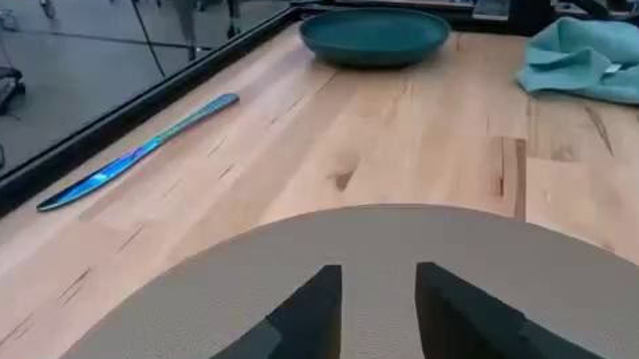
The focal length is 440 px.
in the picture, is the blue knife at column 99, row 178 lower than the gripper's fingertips No.
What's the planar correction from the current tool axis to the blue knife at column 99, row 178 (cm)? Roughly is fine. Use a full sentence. Aligning the claw with the blue knife at column 99, row 178 in the gripper's frame takes 21 cm to the left and 4 cm down.
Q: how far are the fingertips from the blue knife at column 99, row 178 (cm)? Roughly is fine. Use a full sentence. The straight-line distance between the gripper tips and the blue knife is 32 cm.
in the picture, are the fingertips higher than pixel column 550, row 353 Yes.
